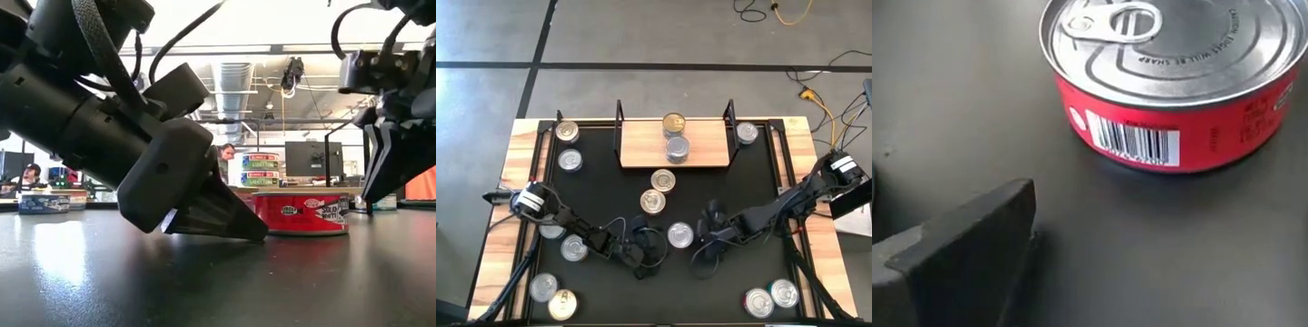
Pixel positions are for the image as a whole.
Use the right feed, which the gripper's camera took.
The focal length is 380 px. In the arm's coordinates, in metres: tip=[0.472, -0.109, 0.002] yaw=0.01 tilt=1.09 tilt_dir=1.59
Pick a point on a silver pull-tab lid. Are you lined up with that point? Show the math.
Silver pull-tab lid: pixel (1175, 59)
Where the gripper would land if lowered vertically: (1178, 204)
Offset right in the picture ≈ 0.000 m
Offset up in the picture ≈ 0.029 m
Picture right, in the arm's axes = (cos(yaw), sin(yaw)) = (cos(0.01), sin(0.01)) = (1.000, 0.010)
Picture up, in the arm's axes = (-sin(yaw), cos(yaw)) = (-0.010, 1.000)
Move = offset right * picture right + offset up * picture up = 0.000 * (1.000, 0.010) + 0.029 * (-0.010, 1.000) = (0.000, 0.029) m
Goal = tip + move = (0.472, -0.109) + (0.000, 0.029) = (0.472, -0.080) m
Distance to move = sqrt(0.000^2 + 0.029^2) = 0.029 m
Lined up (within 0.02 m)? 0.029 >= 0.02, so no
